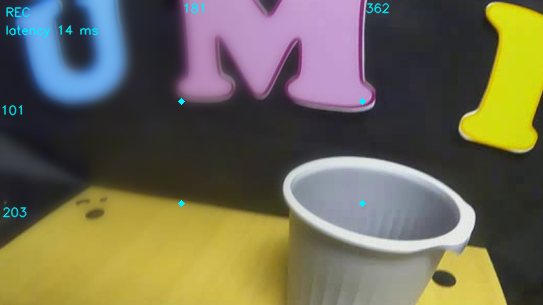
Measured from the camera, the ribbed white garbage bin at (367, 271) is 27.8 cm away.
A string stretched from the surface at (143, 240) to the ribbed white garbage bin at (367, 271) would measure 51.4 cm.
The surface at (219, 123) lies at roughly 63.4 cm from the camera.
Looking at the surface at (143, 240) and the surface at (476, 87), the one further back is the surface at (143, 240).
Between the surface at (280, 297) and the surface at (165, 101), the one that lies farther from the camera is the surface at (165, 101).
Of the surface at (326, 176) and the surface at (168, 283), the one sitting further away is the surface at (168, 283).
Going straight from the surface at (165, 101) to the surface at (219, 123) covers 12.1 cm.
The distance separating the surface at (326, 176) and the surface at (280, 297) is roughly 25.5 cm.
